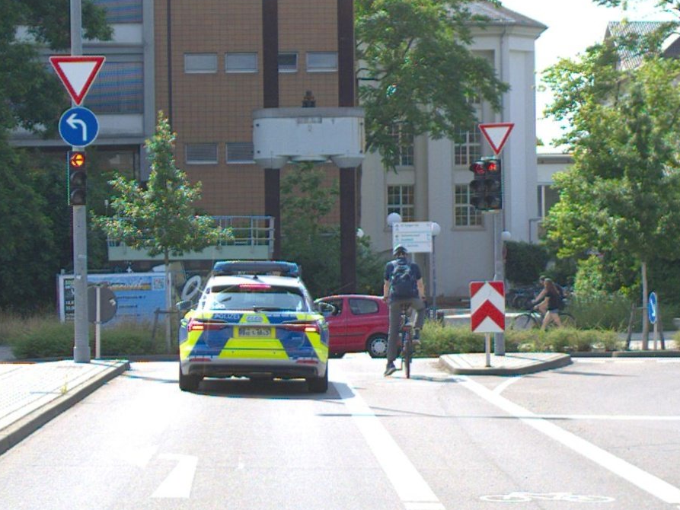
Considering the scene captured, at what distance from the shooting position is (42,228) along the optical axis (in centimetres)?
7941

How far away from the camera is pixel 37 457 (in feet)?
67.5

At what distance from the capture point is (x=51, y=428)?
23265 millimetres

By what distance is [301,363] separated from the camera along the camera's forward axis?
31711 millimetres

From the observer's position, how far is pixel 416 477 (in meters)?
19.5

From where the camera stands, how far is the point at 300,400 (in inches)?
1171

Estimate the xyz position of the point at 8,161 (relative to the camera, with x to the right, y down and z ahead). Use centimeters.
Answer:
(-984, -276, 7736)

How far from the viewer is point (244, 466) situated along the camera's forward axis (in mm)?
20242

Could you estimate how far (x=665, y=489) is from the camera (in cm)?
1864

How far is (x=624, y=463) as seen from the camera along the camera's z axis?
829 inches
